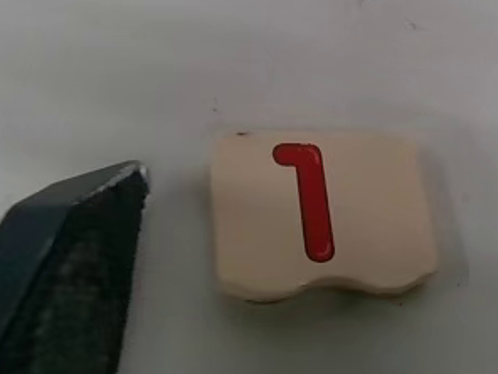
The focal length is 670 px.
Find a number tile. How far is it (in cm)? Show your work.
Location: (317, 208)
Edges: (214, 219), (427, 207)
Apparent size = √((427 - 214)² + (219 - 207)²) = 213 px
Actual size ≈ 3.7 cm
Distance from the camera = focal length · actual size / apparent size = 670 · 3.7 / 213 = 11.6 cm
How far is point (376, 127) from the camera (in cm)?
12.5
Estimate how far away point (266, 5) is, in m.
0.138
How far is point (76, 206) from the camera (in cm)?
7.3
